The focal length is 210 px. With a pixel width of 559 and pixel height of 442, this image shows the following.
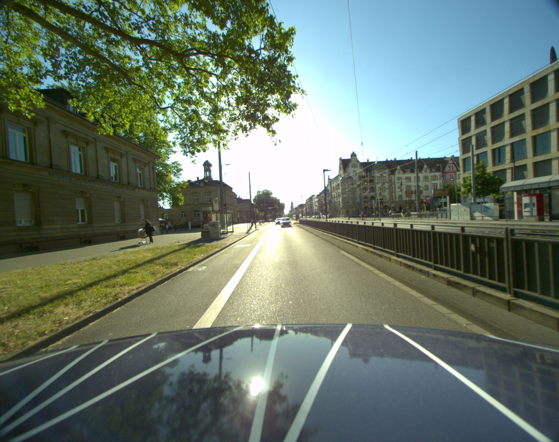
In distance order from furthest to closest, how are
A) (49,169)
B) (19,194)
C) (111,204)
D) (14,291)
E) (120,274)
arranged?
(111,204), (49,169), (19,194), (120,274), (14,291)

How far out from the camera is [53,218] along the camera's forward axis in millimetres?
13734

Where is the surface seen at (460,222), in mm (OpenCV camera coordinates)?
(16034, 99, 18317)

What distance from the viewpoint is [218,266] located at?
7694mm

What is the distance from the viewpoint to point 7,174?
37.8 ft

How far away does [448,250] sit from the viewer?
12.6 ft

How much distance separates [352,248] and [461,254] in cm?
530

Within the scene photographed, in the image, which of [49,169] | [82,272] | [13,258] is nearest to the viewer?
[82,272]

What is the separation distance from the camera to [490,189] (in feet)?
96.0

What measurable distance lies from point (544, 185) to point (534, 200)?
209 cm

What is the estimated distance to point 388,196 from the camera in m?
78.8

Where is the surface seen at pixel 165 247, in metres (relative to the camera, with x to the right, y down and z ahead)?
(-7.66, 1.75, 13.89)

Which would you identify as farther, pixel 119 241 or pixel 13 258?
pixel 119 241

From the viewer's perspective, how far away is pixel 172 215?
5823 cm

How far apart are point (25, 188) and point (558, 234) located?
29053 mm

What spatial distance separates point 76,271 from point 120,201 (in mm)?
15168

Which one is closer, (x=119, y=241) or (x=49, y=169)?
(x=49, y=169)

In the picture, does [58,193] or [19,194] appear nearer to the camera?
[19,194]

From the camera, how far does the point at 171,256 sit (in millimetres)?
9635

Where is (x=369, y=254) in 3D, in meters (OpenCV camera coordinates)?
(3.10, 1.15, 7.10)

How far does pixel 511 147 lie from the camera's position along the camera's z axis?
32.2 metres

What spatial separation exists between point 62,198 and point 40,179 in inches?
63.6

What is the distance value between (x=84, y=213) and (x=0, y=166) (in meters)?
5.57
